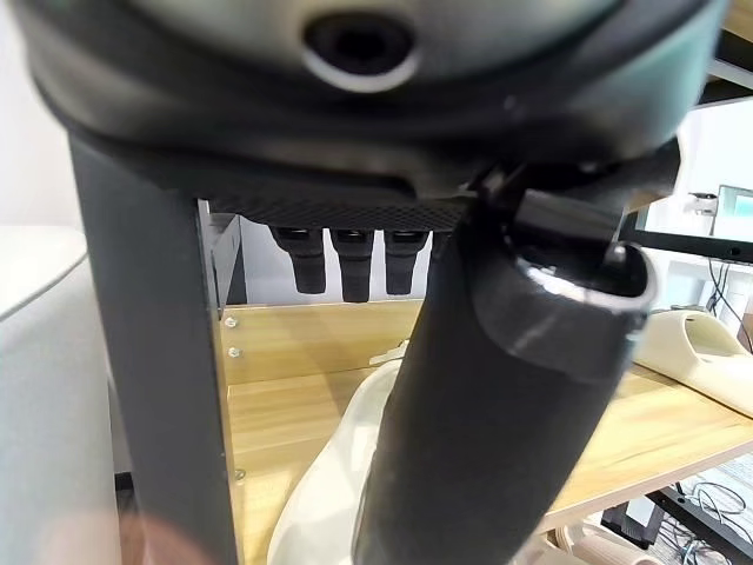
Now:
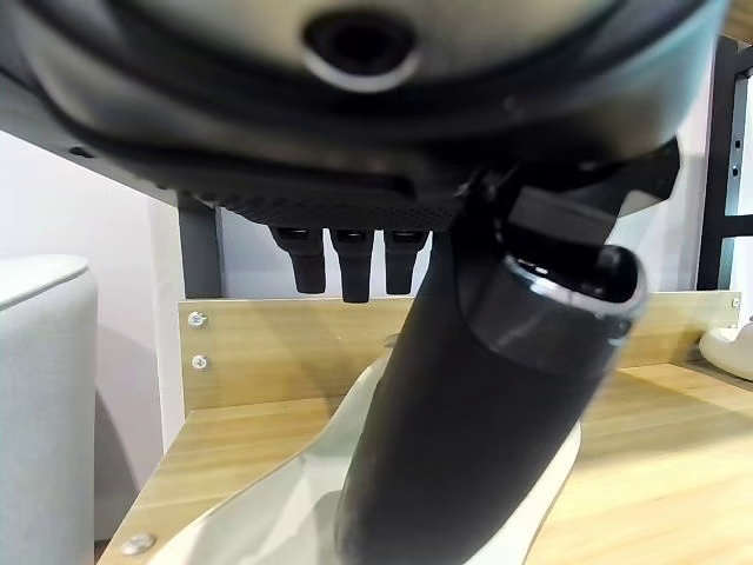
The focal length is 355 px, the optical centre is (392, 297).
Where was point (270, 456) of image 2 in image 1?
[294, 411]
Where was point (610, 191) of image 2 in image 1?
on the gripper
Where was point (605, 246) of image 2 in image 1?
on the gripper
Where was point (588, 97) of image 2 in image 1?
on the gripper
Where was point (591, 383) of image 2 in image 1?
on the gripper
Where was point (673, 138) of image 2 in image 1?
on the gripper
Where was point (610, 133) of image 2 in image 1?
on the gripper
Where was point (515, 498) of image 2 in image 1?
on the gripper
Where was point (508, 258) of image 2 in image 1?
on the gripper
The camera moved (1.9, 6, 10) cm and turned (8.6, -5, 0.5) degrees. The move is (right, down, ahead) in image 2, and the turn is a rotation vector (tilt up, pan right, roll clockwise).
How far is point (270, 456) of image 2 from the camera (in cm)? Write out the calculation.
Same point in image 1: (294, 411)
Lens distortion: small
Without the rotation = (294, 411) rotated by (-8.6, 5, -0.5) degrees = (323, 471)
Parallax in x = 323 - 270 = 53 px
Pixels from centre = 323 - 392 = -69 px
Depth = (focal length * move right - pixels from centre * move ahead) / parallax = (355 * 1.9 - (-69) * 10) / 53 = (674.5 - (-690)) / 53 = 1364.5 / 53 = 25.7 cm
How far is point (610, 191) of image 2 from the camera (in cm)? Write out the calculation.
Same point in image 1: it moves with the camera, so can't triangulate
Depth ≈ 5.9 cm
